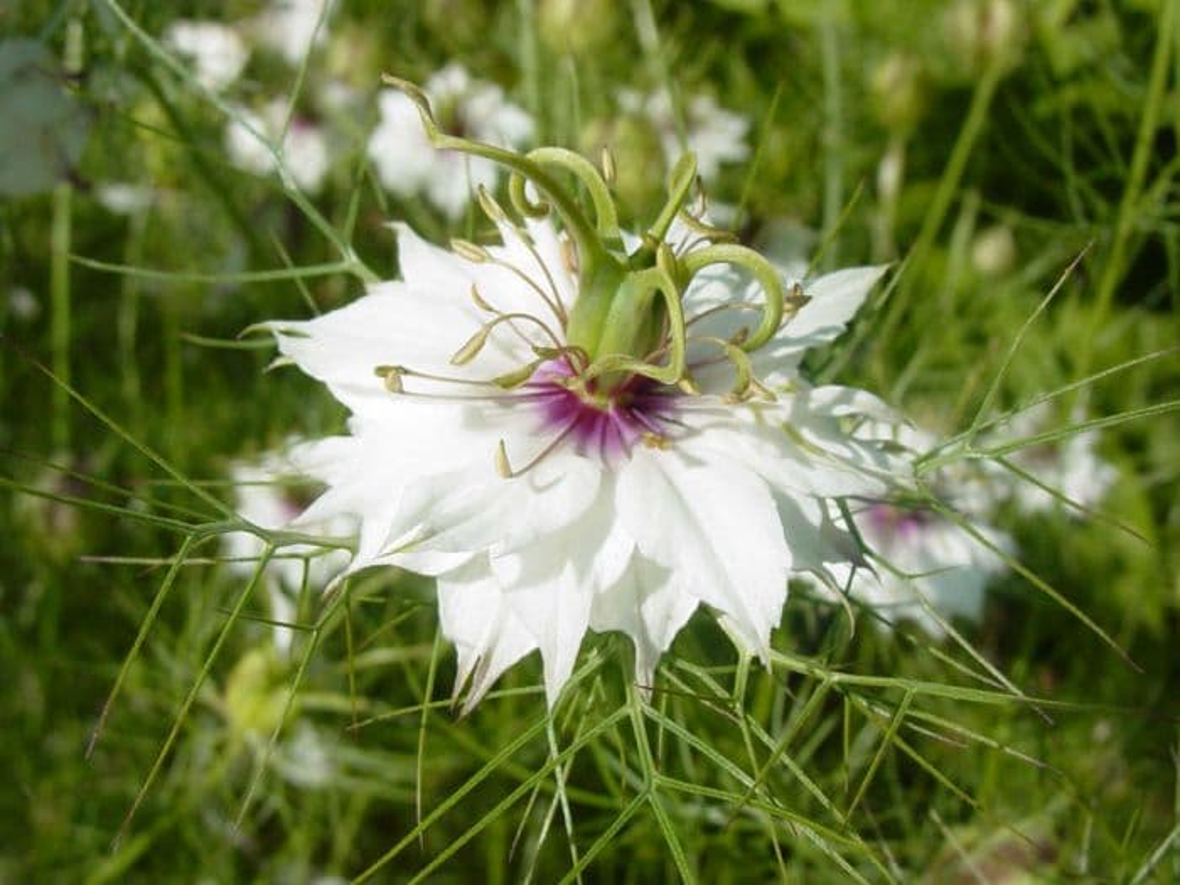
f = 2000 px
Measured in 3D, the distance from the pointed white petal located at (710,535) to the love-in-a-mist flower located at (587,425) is 1.4 cm.
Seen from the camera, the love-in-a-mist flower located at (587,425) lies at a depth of 14.4 cm.
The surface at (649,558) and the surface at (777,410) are 1.6 cm apart.
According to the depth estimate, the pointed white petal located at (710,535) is 13.5 cm from the camera.
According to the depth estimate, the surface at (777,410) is 14.2 cm from the camera.
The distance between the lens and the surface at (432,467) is 13.6 cm.
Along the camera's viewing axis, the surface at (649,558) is 13.4 cm out.
